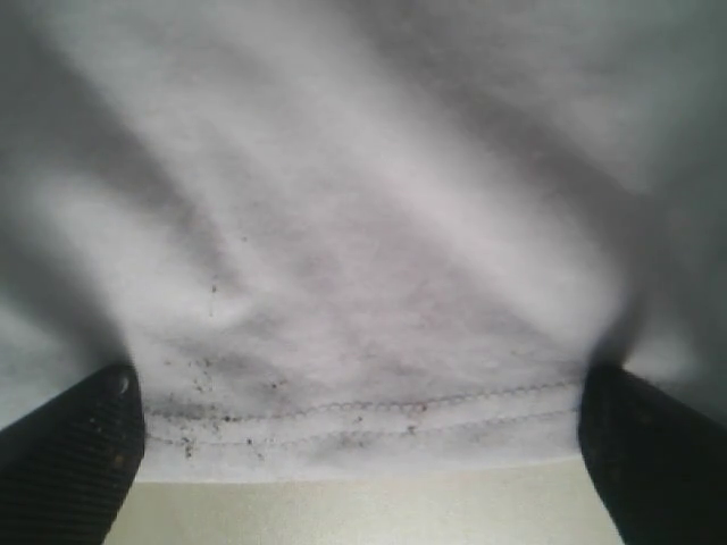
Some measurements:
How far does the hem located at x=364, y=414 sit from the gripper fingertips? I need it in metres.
0.005 metres
